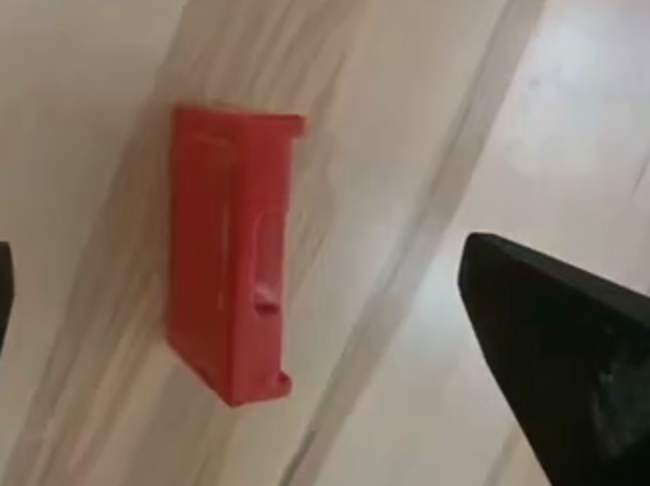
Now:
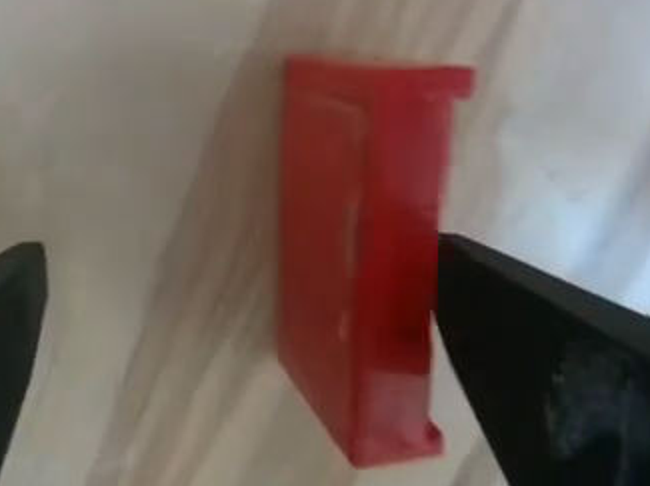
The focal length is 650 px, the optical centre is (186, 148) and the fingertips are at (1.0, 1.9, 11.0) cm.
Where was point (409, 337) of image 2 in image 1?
[268, 309]
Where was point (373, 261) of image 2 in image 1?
[242, 255]
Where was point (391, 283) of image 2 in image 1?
[255, 271]
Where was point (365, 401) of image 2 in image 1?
[236, 356]
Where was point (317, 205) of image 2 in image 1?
[200, 215]
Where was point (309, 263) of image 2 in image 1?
[194, 259]
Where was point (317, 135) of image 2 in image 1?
[198, 162]
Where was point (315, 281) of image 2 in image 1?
[199, 272]
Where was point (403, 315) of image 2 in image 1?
[263, 294]
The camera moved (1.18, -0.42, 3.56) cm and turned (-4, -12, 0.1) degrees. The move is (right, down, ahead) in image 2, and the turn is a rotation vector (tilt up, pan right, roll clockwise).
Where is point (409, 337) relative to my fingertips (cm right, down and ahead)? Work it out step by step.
In image 1: (268, 309)
Lens distortion: small
Corrected for the turn = (268, 309) rotated by (4, 12, -0.1) degrees = (410, 268)
Shift in y = 268 − 337 = -69 px
Pixels from centre = 268 − 148 = 120 px
Depth = (focal length × move down − pixels from centre × move ahead) ÷ shift = (650 × (-0.42) − 120 × 3.56) ÷ (-69) = (-273 − 427.2) ÷ (-69) = -700.2 ÷ (-69) = 10.1 cm
Right of the camera = (x − centre x) × depth ÷ focal length = (409 − 186) × 10.1 ÷ 650 = 3.5 cm
Down from the camera = (y − centre y) × depth ÷ focal length = (337 − 148) × 10.1 ÷ 650 = 2.9 cm
From the fingertips = (right, down, depth) − fingertips = (3.5, 2.9, 10.1) − (1.0, 1.9, 11.0) = (2.5, 1.0, -0.9) cm
Between the fingers? maybe
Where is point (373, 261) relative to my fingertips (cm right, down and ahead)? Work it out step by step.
In image 1: (242, 255)
Lens distortion: small
Corrected for the turn = (242, 255) rotated by (4, 12, -0.1) degrees = (383, 212)
Shift in y = 212 − 261 = -49 px
Pixels from centre = 212 − 148 = 64 px
Depth = (focal length × move down − pixels from centre × move ahead) ÷ shift = (650 × (-0.42) − 64 × 3.56) ÷ (-49) = (-273 − 227.84) ÷ (-49) = -500.84 ÷ (-49) = 10.2 cm
Right of the camera = (x − centre x) × depth ÷ focal length = (373 − 186) × 10.2 ÷ 650 = 2.9 cm
Down from the camera = (y − centre y) × depth ÷ focal length = (261 − 148) × 10.2 ÷ 650 = 1.8 cm
From the fingertips = (right, down, depth) − fingertips = (2.9, 1.8, 10.2) − (1.0, 1.9, 11.0) = (1.9, -0.1, -0.8) cm
Between the fingers? yes
